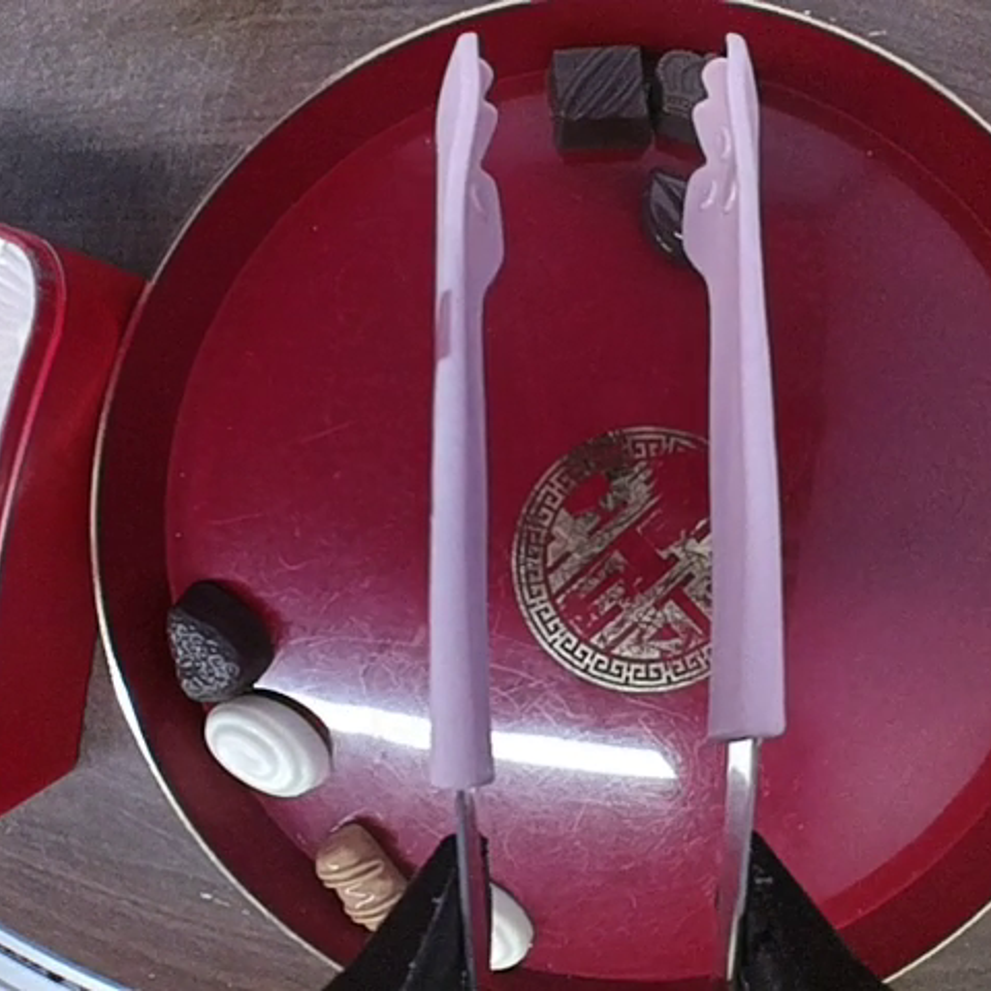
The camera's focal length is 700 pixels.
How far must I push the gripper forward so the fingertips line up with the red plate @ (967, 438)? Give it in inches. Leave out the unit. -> 4.3
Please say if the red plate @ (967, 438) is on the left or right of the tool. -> right
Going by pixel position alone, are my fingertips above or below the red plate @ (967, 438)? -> below
